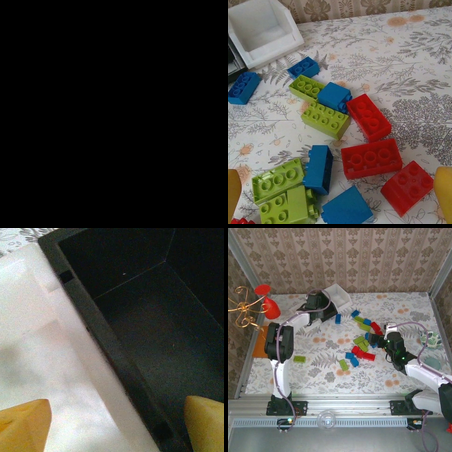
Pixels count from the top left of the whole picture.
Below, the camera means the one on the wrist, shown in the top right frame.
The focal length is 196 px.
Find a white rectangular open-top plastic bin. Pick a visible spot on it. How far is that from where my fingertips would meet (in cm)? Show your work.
Where the fingertips would meet: pixel (337, 178), depth ≈ 9.3 cm
White rectangular open-top plastic bin: pixel (258, 29), depth ≈ 48.8 cm
Ahead = object depth − fingertip depth = 48.8 − 9.3 = 39.5 cm
Right of the fingertips ≈ -19.3 cm
Down from the fingertips ≈ -22.3 cm
Total distance = √(ahead² + right² + down²) = √(39.5² + (-19.3)² + (-22.3)²) = 49.3 cm
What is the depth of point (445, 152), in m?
0.228
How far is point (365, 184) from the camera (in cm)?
22.3
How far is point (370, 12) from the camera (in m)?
0.468
